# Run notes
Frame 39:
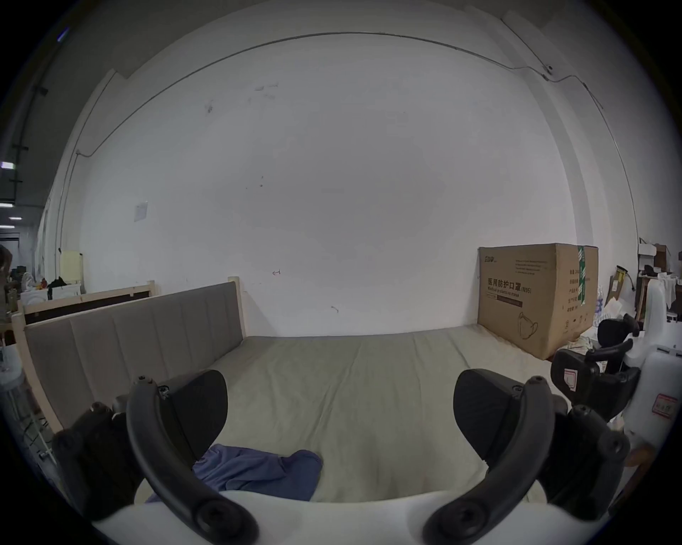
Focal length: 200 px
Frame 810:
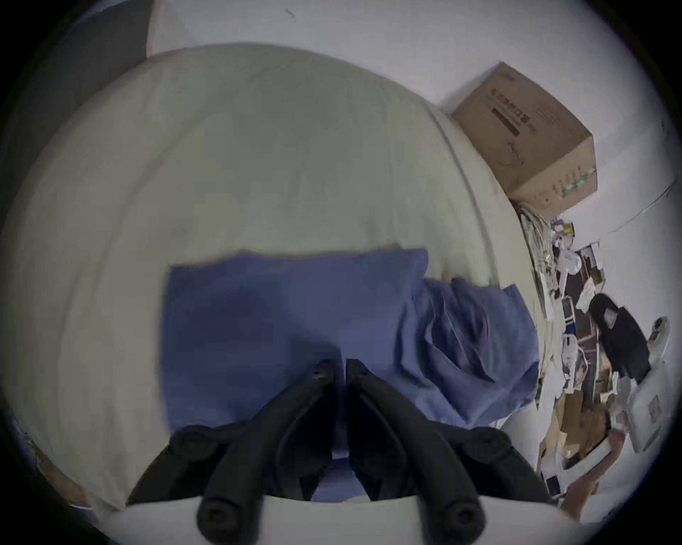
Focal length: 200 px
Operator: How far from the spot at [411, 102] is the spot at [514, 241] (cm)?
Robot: roughly 49.2 centimetres
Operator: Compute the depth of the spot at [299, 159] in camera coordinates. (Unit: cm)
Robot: roughly 17.5 centimetres
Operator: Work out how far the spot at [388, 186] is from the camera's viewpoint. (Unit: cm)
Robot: roughly 21.4 centimetres
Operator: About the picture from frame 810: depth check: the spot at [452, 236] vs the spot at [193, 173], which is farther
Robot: the spot at [452, 236]
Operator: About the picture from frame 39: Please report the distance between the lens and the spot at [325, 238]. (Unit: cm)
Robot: roughly 112.0 centimetres
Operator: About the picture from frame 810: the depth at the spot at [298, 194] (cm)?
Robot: roughly 16.1 centimetres
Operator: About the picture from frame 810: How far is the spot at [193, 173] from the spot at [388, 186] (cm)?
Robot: roughly 20.1 centimetres
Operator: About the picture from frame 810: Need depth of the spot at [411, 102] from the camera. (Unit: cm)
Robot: roughly 43.7 centimetres
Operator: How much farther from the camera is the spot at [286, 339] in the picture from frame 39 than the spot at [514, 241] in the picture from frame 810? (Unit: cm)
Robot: 74.5 centimetres
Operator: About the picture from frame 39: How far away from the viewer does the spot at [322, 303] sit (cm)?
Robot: roughly 115.0 centimetres
